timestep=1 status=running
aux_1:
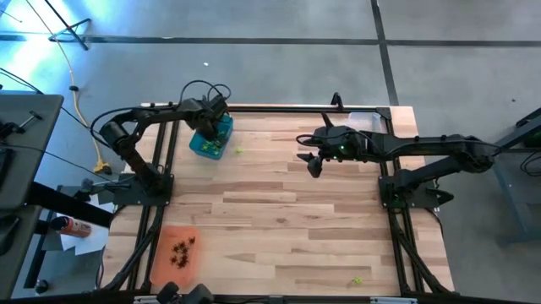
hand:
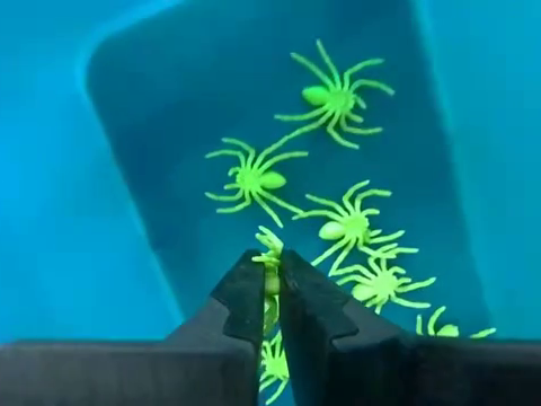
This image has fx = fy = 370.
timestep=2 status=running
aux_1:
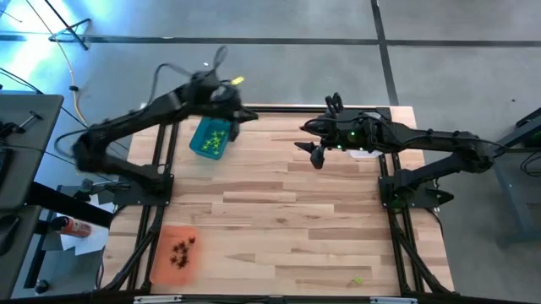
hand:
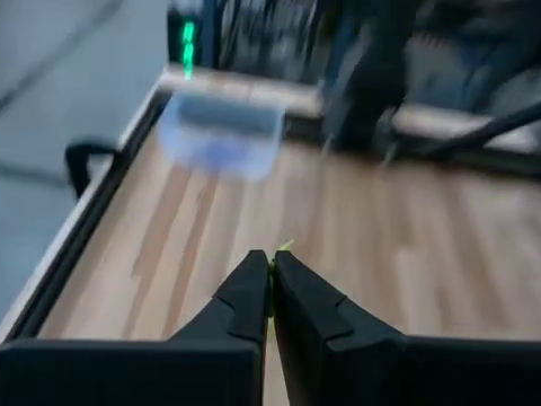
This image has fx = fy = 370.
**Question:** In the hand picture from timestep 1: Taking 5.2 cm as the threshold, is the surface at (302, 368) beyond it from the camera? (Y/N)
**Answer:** Y.

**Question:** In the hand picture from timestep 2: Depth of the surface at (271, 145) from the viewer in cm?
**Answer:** 56.7

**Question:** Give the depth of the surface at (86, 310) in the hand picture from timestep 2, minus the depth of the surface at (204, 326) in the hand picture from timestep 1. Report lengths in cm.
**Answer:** 33.1

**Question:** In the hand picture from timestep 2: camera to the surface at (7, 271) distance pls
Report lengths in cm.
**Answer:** 129.0

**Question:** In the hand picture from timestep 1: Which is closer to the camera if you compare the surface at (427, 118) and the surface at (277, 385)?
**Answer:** surface at (427, 118)

